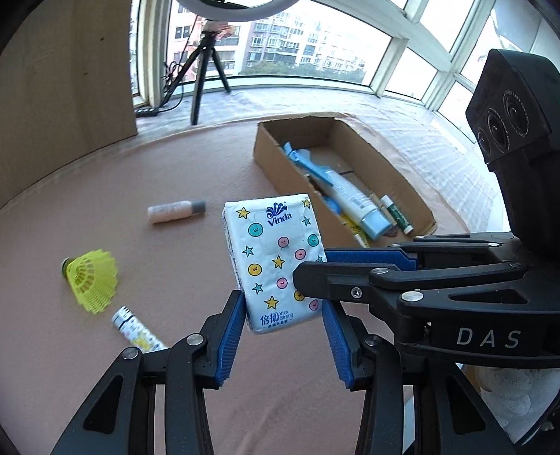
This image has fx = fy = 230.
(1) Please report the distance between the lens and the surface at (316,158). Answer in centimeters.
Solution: 37.7 centimeters
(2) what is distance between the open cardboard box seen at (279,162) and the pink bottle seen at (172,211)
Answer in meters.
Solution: 0.145 meters
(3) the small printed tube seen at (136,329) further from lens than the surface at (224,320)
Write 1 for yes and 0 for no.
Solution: 1
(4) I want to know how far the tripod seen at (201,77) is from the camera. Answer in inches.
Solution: 13.4 inches
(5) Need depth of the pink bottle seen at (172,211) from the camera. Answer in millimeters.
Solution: 242 millimeters
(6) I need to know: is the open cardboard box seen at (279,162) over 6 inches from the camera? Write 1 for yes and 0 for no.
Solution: 1
